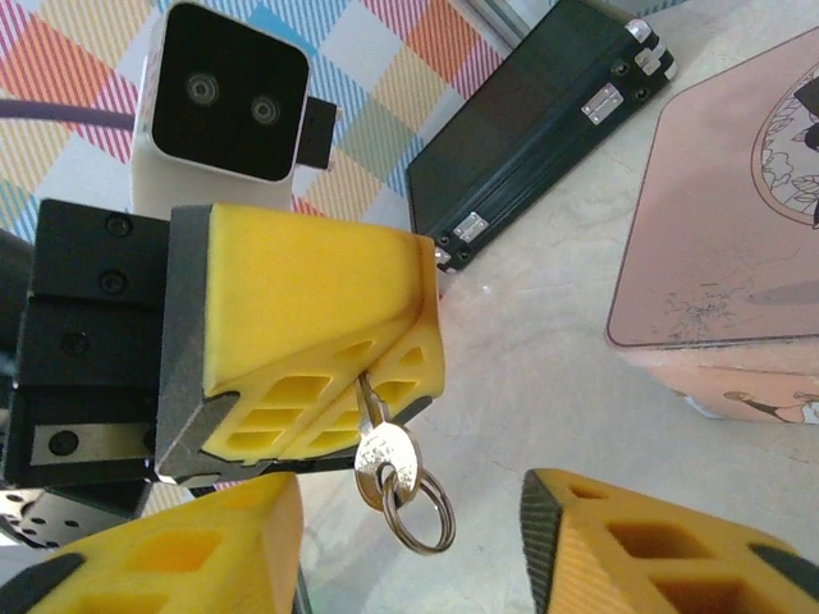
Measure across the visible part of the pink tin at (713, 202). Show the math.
Actual size ≈ 18.8 cm
Edge pixels: (713, 77), (713, 413)
Size in the image = 413 - 77 = 336 px
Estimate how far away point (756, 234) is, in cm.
21.5
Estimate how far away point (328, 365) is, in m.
0.08
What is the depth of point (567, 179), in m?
0.50
